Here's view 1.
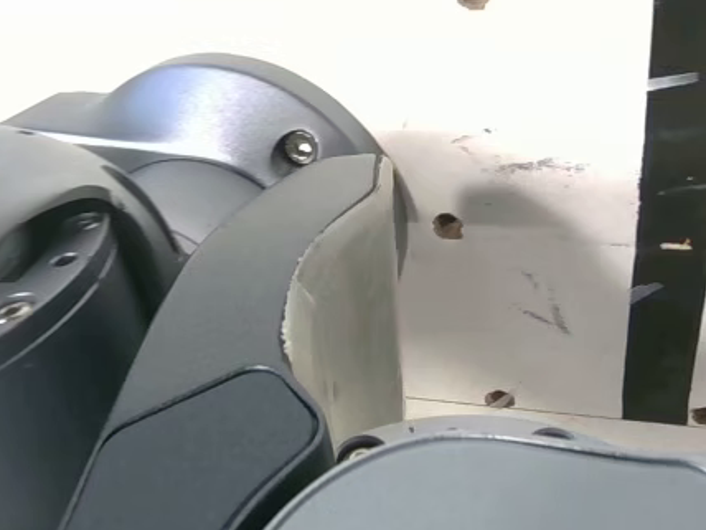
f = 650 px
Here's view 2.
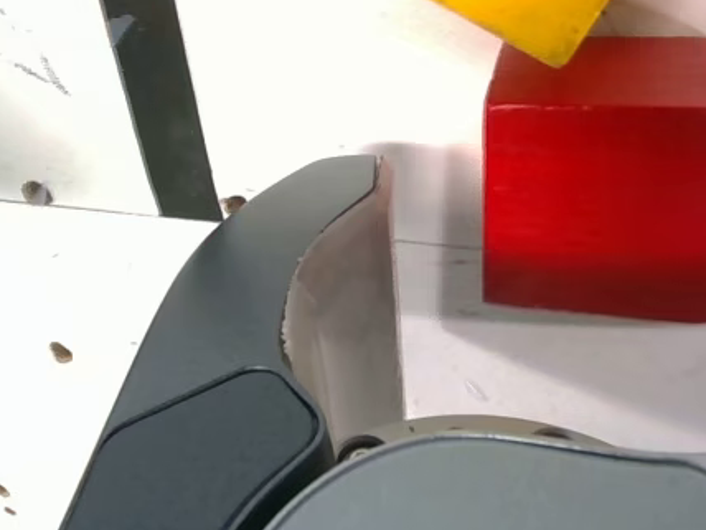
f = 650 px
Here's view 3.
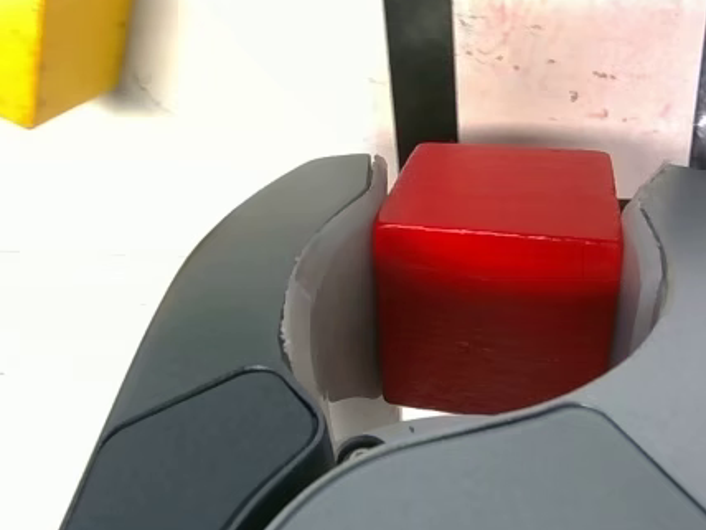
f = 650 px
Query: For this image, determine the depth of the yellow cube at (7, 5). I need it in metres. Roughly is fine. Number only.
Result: 0.15
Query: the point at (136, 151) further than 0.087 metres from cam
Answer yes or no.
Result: yes
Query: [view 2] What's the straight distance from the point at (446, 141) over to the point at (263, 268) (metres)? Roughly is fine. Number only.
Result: 0.07
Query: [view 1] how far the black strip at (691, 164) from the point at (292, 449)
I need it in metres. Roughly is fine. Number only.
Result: 0.14
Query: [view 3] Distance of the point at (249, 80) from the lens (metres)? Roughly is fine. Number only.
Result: 0.18
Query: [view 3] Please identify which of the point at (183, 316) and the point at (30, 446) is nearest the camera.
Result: point at (183, 316)
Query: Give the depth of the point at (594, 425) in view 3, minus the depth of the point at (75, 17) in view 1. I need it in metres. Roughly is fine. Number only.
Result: -0.12
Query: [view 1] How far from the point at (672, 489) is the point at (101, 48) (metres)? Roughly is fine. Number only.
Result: 0.19
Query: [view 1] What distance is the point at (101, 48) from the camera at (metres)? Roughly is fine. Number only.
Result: 0.19
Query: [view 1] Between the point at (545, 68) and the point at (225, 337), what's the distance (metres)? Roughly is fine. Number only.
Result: 0.11
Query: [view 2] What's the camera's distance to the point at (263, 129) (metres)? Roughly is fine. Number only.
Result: 0.16
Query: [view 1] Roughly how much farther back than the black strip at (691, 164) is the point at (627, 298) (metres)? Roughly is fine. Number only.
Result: 0.03
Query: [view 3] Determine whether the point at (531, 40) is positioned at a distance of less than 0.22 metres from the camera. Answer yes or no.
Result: yes
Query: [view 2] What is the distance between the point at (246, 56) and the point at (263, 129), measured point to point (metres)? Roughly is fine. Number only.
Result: 0.02
